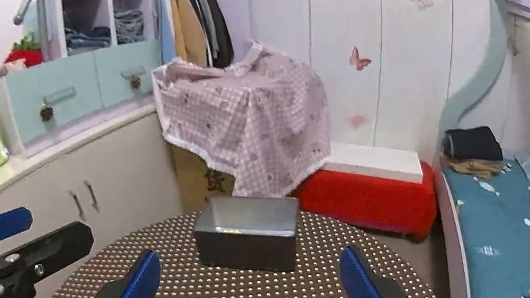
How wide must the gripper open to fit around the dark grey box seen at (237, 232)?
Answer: 14.0 centimetres
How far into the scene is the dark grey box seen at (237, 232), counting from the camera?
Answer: 38.6 centimetres
